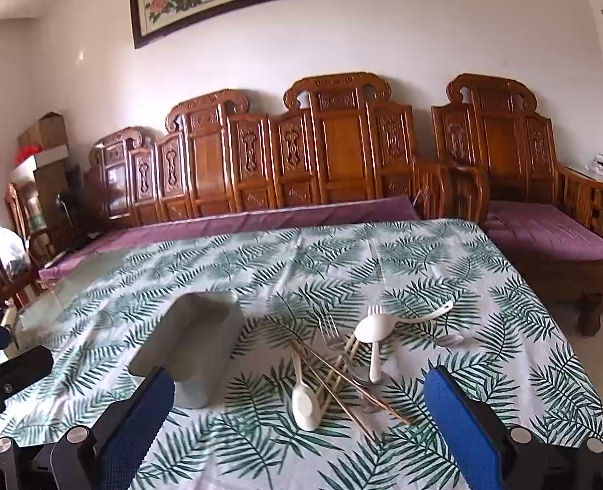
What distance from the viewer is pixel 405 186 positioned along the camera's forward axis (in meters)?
1.39

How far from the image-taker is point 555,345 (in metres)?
0.33

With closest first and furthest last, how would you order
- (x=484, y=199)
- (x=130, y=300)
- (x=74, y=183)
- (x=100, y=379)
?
(x=100, y=379), (x=130, y=300), (x=484, y=199), (x=74, y=183)

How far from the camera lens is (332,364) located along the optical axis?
380 millimetres

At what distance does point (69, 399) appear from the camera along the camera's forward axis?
35.2 cm

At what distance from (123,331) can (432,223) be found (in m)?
0.81

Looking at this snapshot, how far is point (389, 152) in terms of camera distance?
54.44 inches

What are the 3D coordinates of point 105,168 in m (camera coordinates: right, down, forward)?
(-1.295, -0.552, 1.713)

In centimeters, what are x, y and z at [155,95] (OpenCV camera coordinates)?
(-85.2, -92.1, 153.5)

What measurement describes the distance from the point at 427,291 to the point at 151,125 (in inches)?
69.91

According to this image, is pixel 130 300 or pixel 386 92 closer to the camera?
pixel 130 300

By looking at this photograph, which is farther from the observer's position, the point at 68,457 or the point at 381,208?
the point at 381,208

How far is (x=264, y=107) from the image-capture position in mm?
1490

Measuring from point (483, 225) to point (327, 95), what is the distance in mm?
948

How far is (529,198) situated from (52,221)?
9.267ft

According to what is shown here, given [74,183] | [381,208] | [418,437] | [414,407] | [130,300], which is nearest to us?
[418,437]

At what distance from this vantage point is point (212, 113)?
150.1 cm

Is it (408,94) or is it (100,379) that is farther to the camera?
(408,94)

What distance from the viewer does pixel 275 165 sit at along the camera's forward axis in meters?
1.50

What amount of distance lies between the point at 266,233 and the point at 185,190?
3.129ft

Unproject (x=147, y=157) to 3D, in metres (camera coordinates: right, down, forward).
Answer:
(-0.915, -0.554, 1.642)

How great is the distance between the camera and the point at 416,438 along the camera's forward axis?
0.865 feet

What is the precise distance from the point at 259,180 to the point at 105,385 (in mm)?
1272
